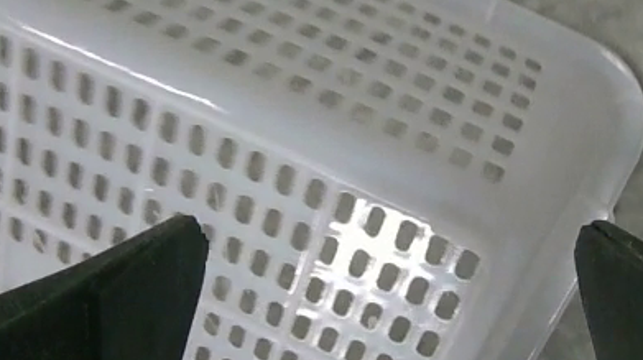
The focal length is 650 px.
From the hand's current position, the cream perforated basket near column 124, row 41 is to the left.
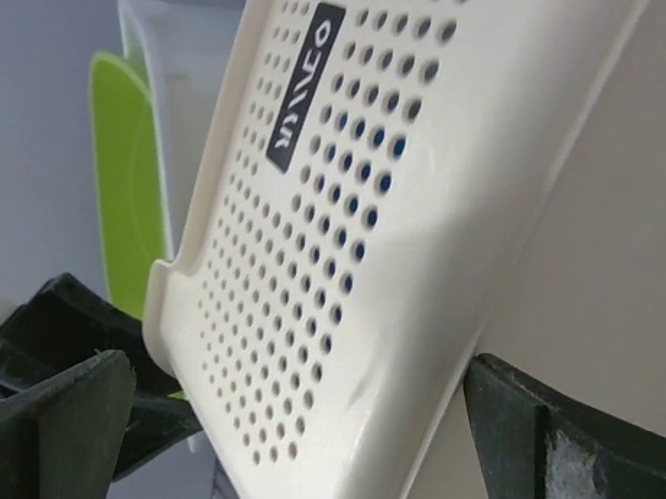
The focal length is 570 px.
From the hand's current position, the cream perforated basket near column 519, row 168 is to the right.
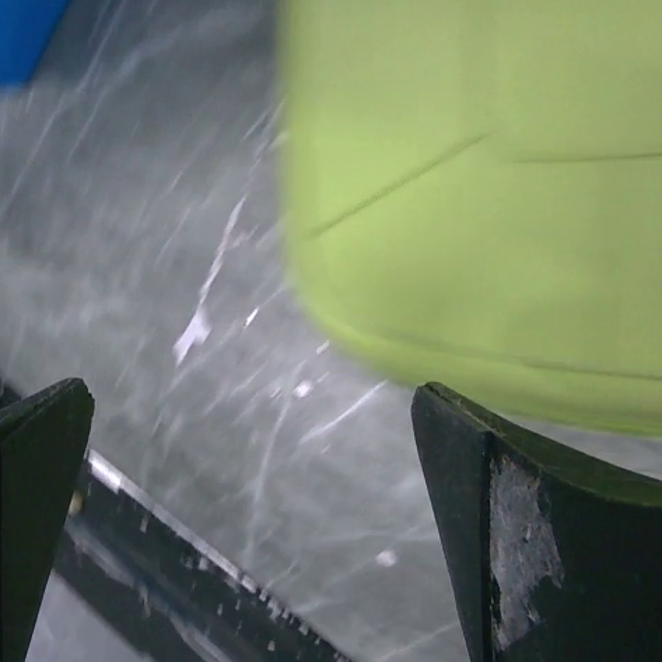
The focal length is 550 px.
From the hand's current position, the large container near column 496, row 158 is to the right.
